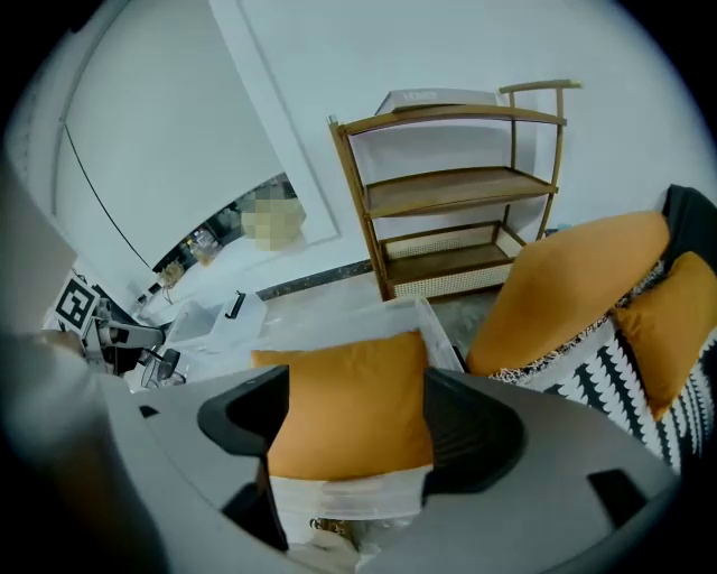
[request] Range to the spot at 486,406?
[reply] 3.8 cm.
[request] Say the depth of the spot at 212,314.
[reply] 110.8 cm.
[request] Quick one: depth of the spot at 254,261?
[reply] 85.1 cm.
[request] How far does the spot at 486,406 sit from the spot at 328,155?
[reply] 73.4 cm.
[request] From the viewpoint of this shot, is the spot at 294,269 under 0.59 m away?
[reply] No.
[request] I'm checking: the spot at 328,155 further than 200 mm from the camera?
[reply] Yes.
